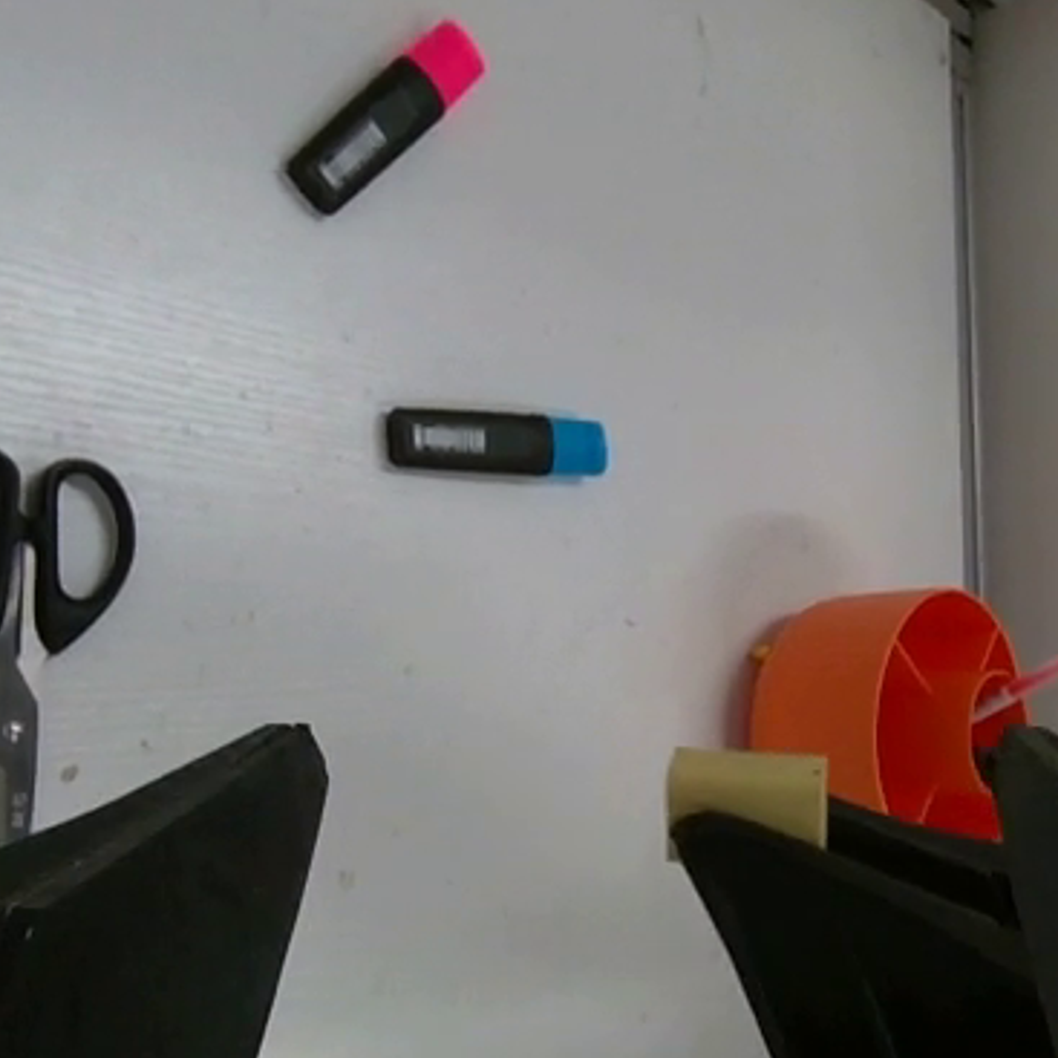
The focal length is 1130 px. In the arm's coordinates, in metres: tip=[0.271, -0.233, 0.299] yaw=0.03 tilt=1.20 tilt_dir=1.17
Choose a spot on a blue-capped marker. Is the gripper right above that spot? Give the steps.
Blue-capped marker: at (456, 442)
Where the gripper would land: (7, 757)
Error right in the picture ≈ 0.150 m
Error up in the picture ≈ 0.126 m
Picture right, in the arm's axes = (cos(yaw), sin(yaw)) = (cos(0.03), sin(0.03)) = (1.000, 0.030)
Picture up, in the arm's axes = (-sin(yaw), cos(yaw)) = (-0.030, 1.000)
Move = error right · picture right + error up · picture up = 0.150 · (1.000, 0.030) + 0.126 · (-0.030, 1.000) = (0.146, 0.131) m
New position = tip + move = (0.271, -0.233) + (0.146, 0.131) = (0.417, -0.102) m
Distance to move = √(0.146² + 0.131²) = 0.196 m
Lined up (within 0.02 m)? 0.196 ≥ 0.02, so no
